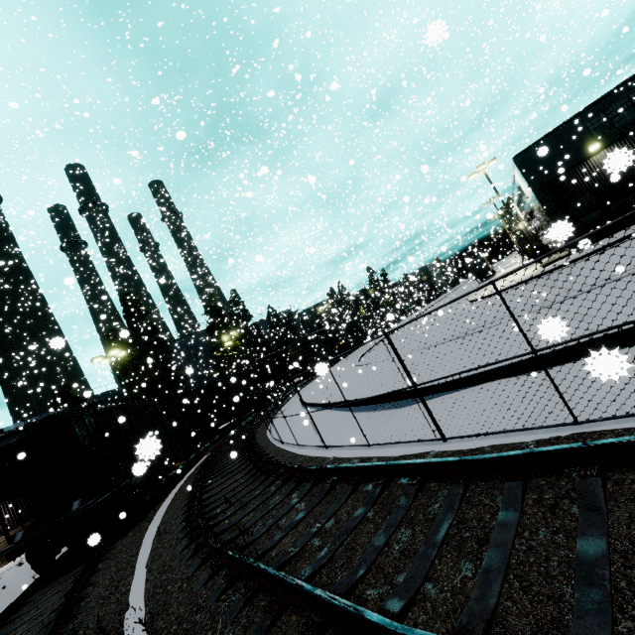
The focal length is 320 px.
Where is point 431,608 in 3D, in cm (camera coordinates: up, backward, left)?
(-234, -255, -91)

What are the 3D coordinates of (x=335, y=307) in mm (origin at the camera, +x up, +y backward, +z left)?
(2420, -73750, -4264)

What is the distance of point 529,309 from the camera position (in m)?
11.7

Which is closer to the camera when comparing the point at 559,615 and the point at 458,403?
the point at 559,615

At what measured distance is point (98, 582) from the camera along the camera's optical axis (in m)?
7.20

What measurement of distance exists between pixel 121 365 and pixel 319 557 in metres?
40.8

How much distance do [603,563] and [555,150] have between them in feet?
88.3

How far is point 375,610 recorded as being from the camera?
2797mm

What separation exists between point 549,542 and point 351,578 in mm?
1866

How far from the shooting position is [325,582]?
346 cm

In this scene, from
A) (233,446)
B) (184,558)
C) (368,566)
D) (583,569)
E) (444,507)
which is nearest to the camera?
(583,569)

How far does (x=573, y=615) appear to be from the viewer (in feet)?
6.56

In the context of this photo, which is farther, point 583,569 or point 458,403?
point 458,403

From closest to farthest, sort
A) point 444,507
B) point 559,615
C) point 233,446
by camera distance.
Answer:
point 559,615
point 444,507
point 233,446

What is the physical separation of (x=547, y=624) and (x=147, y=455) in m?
2.76

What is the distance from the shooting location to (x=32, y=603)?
8297 mm

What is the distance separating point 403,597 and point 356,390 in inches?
439

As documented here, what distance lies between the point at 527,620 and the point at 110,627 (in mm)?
6342

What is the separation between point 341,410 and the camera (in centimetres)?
1370

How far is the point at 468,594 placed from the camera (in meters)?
2.51

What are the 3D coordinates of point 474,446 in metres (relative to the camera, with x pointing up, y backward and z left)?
(-1.94, -4.76, -2.36)

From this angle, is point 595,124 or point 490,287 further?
point 490,287

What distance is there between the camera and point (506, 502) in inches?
125
